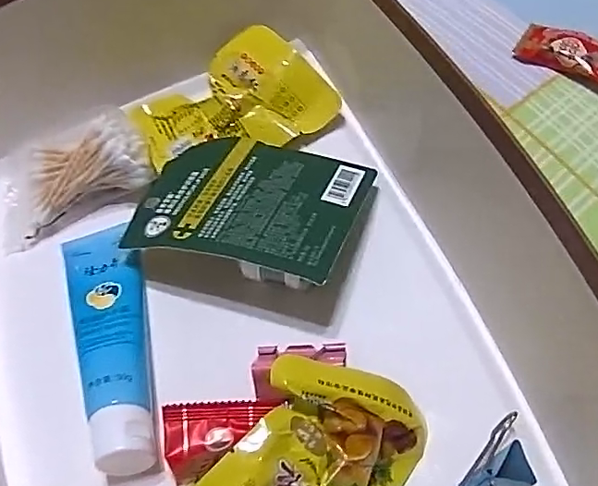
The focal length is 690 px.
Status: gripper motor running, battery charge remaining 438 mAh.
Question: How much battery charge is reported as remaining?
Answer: 438 mAh

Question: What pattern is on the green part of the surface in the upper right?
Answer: A checked, plaid-like pattern.

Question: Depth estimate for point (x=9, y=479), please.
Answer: Approximately 293 mm.

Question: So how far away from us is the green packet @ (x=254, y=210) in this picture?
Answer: Approximately 331 mm.

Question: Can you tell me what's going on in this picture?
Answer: A white tray or bin holds assorted small items, including a bag of cotton swabs, a tube, a dark green card-backed package and several colourful packets, with another red packet lying outside it.

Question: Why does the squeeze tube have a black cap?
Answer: It doesn't; its cap is white.

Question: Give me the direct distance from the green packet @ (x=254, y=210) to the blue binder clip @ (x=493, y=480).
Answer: Approximately 167 mm.

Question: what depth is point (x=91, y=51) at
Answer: Approximately 383 mm.

